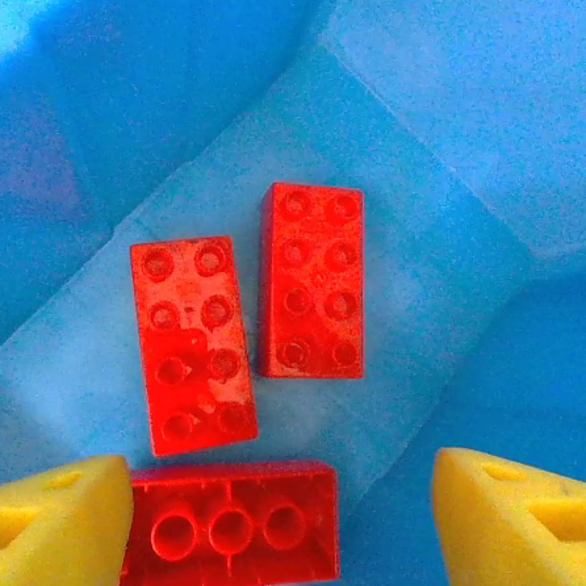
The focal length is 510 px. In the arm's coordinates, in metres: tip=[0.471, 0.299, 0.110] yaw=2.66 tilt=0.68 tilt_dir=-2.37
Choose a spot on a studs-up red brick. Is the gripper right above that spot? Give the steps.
Studs-up red brick: pixel (199, 386)
Where the gripper would land: (231, 443)
Offset right in the image ~ -0.010 m
Offset up in the image ~ 0.016 m
Image right, in the arm's axes = (cos(yaw), sin(yaw)) = (cos(2.66), sin(2.66)) = (-0.886, 0.463)
Image up, in the arm's axes = (-sin(yaw), cos(yaw)) = (-0.463, -0.886)
Move = offset right * image right + offset up * image up = -0.010 * (-0.886, 0.463) + 0.016 * (-0.463, -0.886) = (0.001, -0.019) m
New position = tip + move = (0.471, 0.299) + (0.001, -0.019) = (0.472, 0.280) m
Length of the move = sqrt(0.001**2 + (-0.019)**2) = 0.019 m
Lined up (within 0.02 m)? 0.019 < 0.02, so yes
